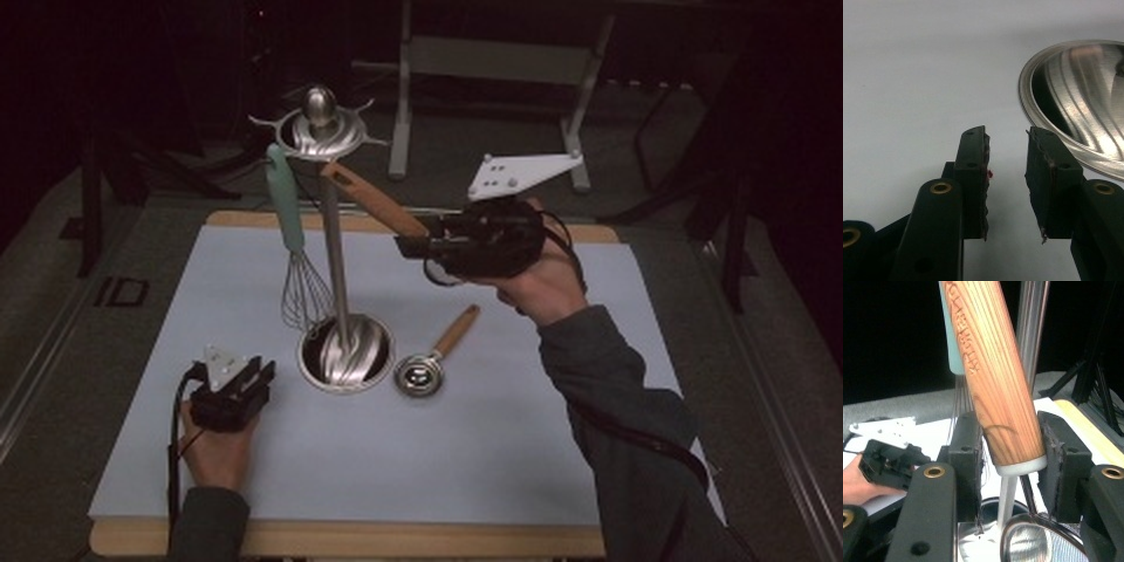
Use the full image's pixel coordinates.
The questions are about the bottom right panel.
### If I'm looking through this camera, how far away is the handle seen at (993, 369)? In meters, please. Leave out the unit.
0.09

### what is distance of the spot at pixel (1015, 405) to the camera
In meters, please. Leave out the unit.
0.09

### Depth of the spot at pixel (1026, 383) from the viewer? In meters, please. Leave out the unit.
0.10

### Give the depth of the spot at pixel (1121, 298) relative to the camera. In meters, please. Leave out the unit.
1.21

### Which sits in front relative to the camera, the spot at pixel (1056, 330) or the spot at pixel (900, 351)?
spot at pixel (900, 351)

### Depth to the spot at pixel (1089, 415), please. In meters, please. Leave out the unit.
1.58

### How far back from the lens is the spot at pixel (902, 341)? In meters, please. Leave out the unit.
1.23

